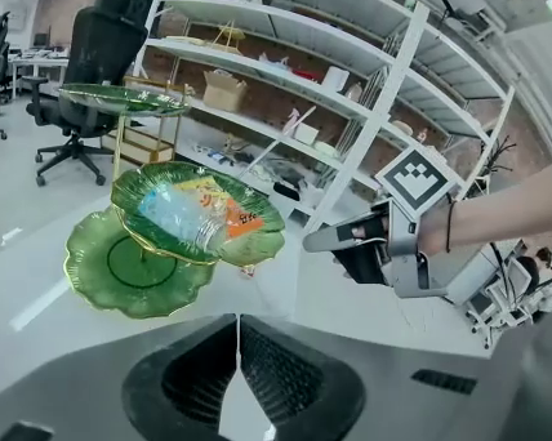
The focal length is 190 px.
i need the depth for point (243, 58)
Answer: 112.7 centimeters.
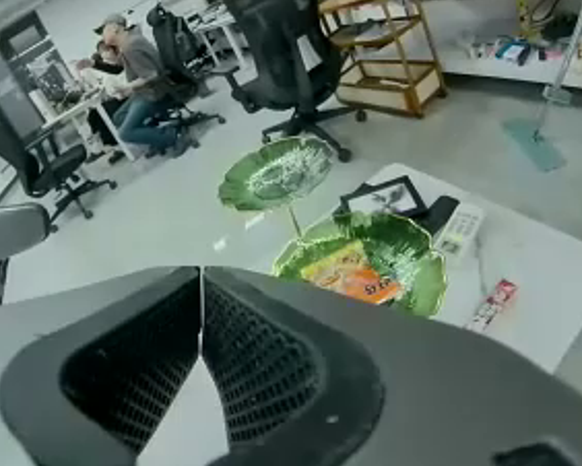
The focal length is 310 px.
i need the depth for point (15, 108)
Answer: 356.5 centimeters.
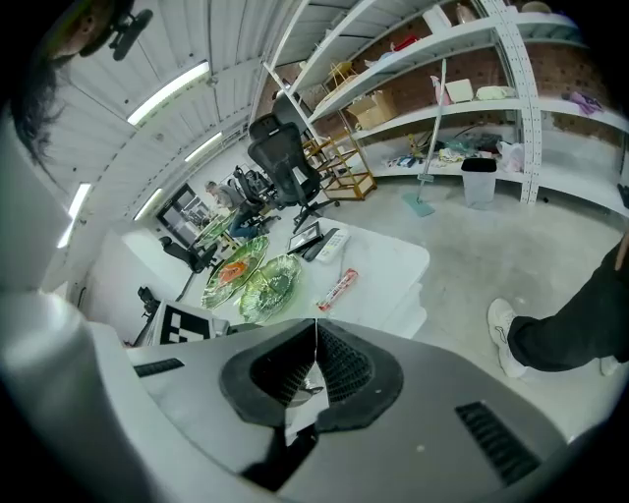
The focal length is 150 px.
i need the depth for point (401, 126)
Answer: 129.7 centimeters.
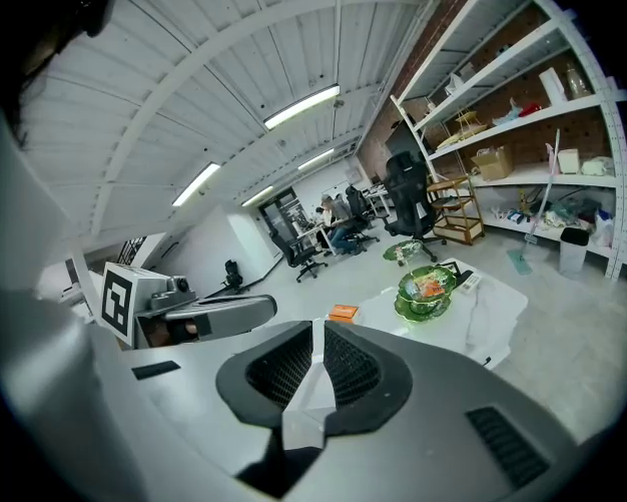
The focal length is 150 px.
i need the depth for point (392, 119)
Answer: 235.4 centimeters.
